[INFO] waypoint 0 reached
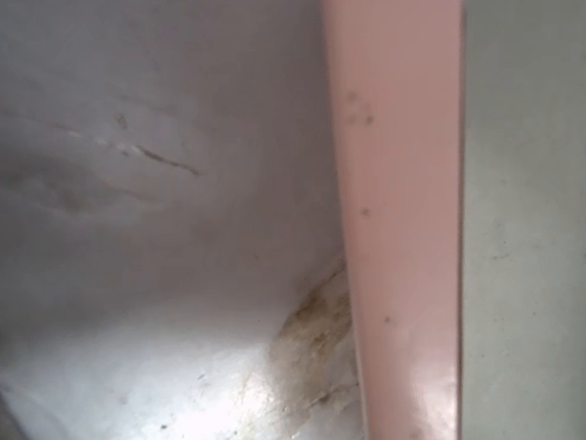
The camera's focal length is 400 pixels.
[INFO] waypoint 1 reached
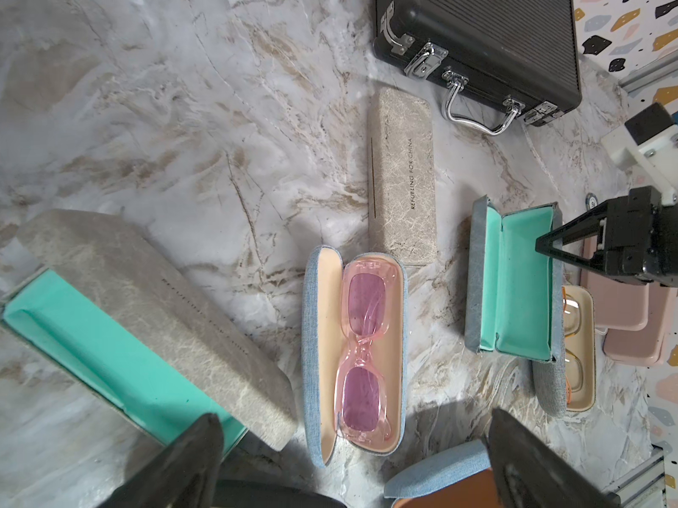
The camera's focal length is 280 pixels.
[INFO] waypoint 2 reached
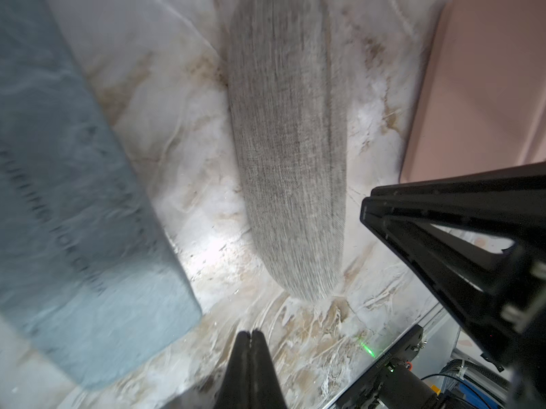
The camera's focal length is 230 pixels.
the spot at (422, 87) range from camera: 226 millimeters
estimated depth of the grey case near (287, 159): 109 millimeters
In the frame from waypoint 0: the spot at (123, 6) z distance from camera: 89 millimeters
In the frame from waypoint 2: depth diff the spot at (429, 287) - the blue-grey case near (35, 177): 41 millimeters
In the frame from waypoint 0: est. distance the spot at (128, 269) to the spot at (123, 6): 50 millimeters
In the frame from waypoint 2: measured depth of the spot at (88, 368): 93 millimeters
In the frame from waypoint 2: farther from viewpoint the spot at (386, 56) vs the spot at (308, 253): The spot at (386, 56)
